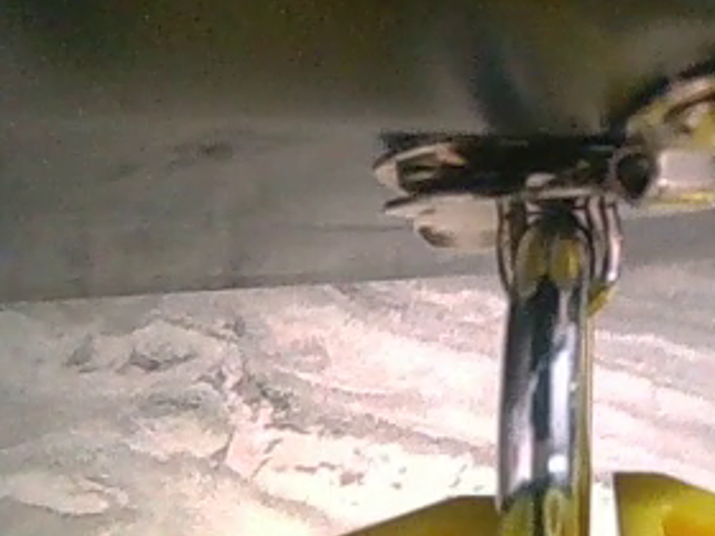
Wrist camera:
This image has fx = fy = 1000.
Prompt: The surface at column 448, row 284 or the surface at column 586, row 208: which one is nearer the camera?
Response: The surface at column 586, row 208

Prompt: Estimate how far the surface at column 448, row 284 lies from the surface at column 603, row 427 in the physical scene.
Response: About 33 mm

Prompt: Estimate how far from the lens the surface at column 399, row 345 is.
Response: About 132 mm

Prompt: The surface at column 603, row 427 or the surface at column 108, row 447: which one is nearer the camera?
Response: The surface at column 108, row 447

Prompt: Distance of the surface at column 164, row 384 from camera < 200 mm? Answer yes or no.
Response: Yes

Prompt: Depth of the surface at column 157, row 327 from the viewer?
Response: About 117 mm

